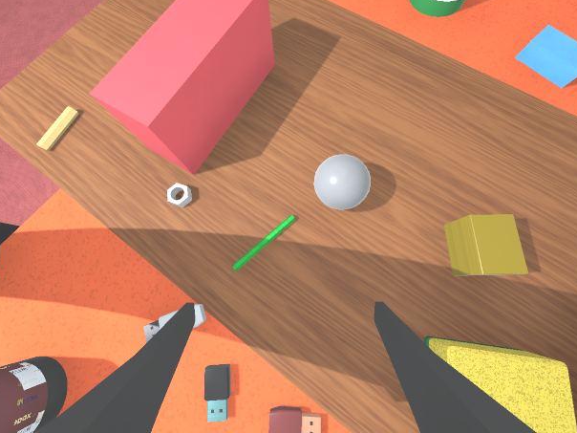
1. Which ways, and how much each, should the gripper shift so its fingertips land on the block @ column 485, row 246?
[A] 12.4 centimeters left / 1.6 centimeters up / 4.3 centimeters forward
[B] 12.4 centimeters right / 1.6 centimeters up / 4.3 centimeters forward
B
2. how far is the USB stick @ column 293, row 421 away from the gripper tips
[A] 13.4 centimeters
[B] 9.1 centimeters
B
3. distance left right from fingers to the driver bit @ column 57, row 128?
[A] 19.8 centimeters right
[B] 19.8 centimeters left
B
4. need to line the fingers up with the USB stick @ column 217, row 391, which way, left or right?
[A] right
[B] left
B
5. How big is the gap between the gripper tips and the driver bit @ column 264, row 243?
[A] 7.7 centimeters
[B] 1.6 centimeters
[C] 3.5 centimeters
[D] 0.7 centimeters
A
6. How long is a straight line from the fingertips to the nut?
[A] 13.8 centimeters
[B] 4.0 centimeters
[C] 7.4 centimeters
A
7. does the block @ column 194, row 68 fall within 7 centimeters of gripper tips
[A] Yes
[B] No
B
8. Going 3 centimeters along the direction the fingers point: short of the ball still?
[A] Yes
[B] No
A
